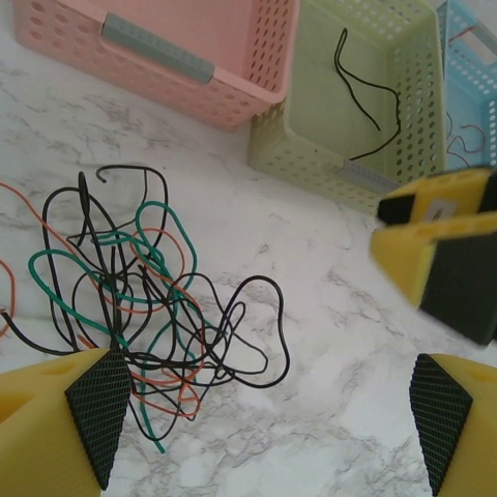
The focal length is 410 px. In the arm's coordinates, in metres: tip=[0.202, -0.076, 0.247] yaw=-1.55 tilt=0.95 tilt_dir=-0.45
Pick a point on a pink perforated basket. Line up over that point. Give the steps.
Pink perforated basket: at (227, 88)
Spot straight below the gripper: (92, 368)
Error right in the picture ≈ 0.057 m
Error up in the picture ≈ 0.213 m
Picture right, in the arm's axes = (cos(yaw), sin(yaw)) = (cos(-1.55), sin(-1.55)) = (0.021, -1.000)
Picture up, in the arm's axes = (-sin(yaw), cos(yaw)) = (1.000, 0.021)
Move = error right × picture right + error up × picture up = 0.057 × (0.021, -1.000) + 0.213 × (1.000, 0.021) = (0.214, -0.053) m
Target = tip + move = (0.202, -0.076) + (0.214, -0.053) = (0.416, -0.129) m
Length of the move = √(0.214² + (-0.053)²) = 0.220 m
Lined up before moving (within 0.02 m)? 0.220 ≥ 0.02, so no
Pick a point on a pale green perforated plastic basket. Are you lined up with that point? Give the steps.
Pale green perforated plastic basket: at (311, 155)
Spot straight below the gripper: (92, 368)
Error right in the picture ≈ 0.137 m
Error up in the picture ≈ 0.176 m
Picture right, in the arm's axes = (cos(yaw), sin(yaw)) = (cos(-1.55), sin(-1.55)) = (0.021, -1.000)
Picture up, in the arm's axes = (-sin(yaw), cos(yaw)) = (1.000, 0.021)
Move = error right × picture right + error up × picture up = 0.137 × (0.021, -1.000) + 0.176 × (1.000, 0.021) = (0.179, -0.133) m
Target = tip + move = (0.202, -0.076) + (0.179, -0.133) = (0.381, -0.209) m
Length of the move = √(0.179² + (-0.133)²) = 0.223 m
Lined up (within 0.02 m)? 0.223 ≥ 0.02, so no
